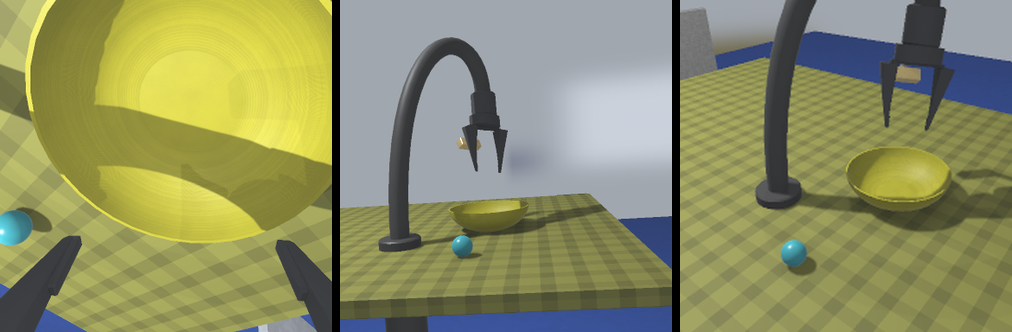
* **closer to viewer point 324,224 vs the bowl at 195,109:** the bowl at 195,109
* **point 74,44 depth value:** 7 in
* **point 278,21-the ball at 12,228 closer to camera:** point 278,21
* **closer to camera (point 314,40 vs point 260,140):** point 314,40
* **depth at point 314,328:** 77 in
* **measured depth of point 241,251:** 12 in
* **straight-line distance the bowl at 195,109 to the ball at 12,228:** 9 in
